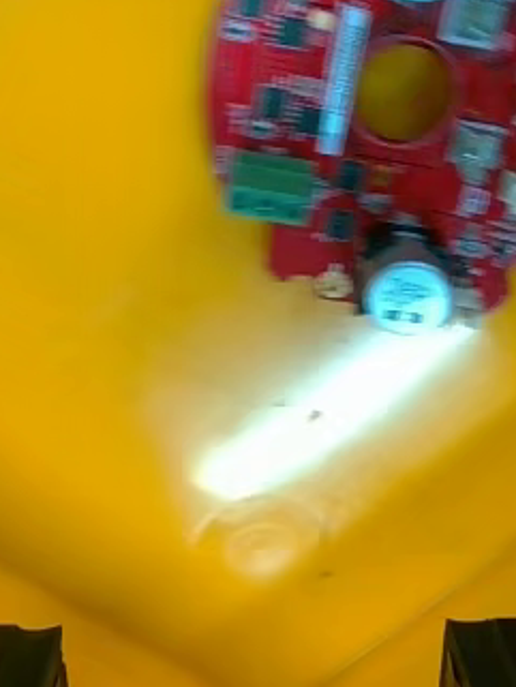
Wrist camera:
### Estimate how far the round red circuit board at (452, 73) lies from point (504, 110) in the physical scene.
0.5 inches

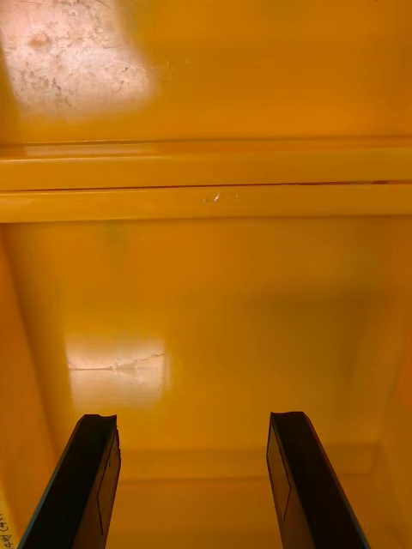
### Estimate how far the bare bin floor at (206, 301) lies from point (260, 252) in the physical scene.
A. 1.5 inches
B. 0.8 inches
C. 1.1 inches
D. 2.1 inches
D.

